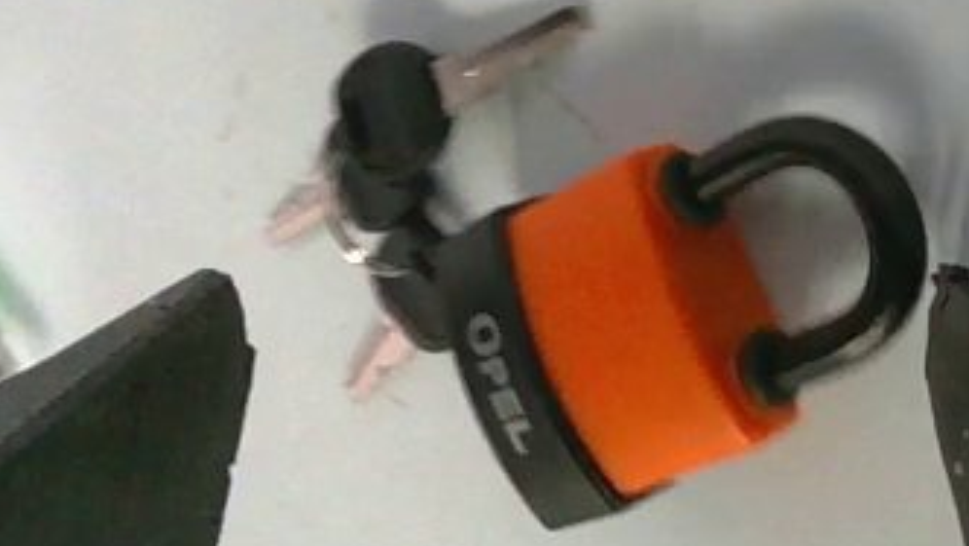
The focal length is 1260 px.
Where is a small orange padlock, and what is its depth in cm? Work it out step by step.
Pixel: (637, 372)
Edges: (629, 154), (757, 445)
Size in the image = sqrt((757 - 629)^2 + (445 - 154)^2) = 318 px
Physical size ≈ 4.0 cm
Distance = focal length * physical size / size in the image = 1260 * 4.0 / 318 = 15.8 cm
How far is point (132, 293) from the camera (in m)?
0.300
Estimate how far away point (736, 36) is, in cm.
16.6
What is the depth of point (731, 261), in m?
0.165
